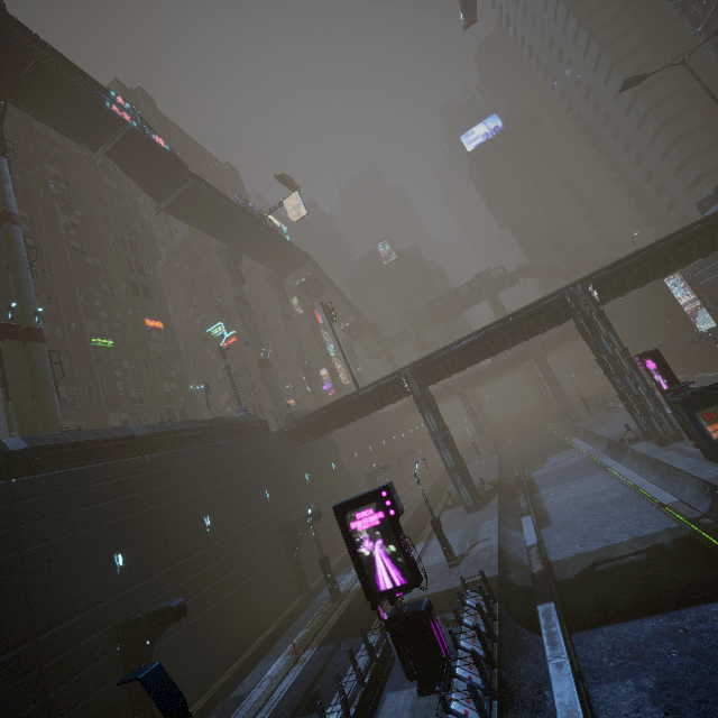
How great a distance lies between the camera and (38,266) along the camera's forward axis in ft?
105

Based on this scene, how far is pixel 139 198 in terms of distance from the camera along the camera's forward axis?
2266 inches

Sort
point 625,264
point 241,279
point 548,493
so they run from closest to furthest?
point 625,264
point 548,493
point 241,279

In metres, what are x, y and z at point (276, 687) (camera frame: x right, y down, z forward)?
(-3.46, 13.78, 15.08)

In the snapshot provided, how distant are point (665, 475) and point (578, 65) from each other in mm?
70134

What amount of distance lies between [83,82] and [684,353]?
65615 millimetres

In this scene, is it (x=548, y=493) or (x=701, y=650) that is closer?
(x=701, y=650)

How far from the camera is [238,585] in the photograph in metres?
21.7

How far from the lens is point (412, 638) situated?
11.2m

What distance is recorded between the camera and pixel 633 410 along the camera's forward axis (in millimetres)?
26125

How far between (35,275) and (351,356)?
51.6 meters

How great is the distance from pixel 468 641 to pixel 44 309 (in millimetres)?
38278

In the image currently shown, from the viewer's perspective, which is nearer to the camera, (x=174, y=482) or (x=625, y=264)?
(x=174, y=482)

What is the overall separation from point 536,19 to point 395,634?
301 feet

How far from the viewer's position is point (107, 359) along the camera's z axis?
31891mm

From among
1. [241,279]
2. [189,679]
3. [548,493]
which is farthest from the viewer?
[241,279]

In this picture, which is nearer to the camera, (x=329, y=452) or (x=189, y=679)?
(x=189, y=679)

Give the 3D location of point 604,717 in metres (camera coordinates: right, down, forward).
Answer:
(6.28, 9.18, 9.20)

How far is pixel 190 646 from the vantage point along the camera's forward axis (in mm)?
17719

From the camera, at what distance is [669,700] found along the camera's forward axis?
8.91m

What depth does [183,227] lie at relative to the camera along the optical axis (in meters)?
53.4

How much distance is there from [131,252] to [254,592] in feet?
123

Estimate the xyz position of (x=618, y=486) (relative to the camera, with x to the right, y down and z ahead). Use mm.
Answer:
(16809, 8241, 23234)
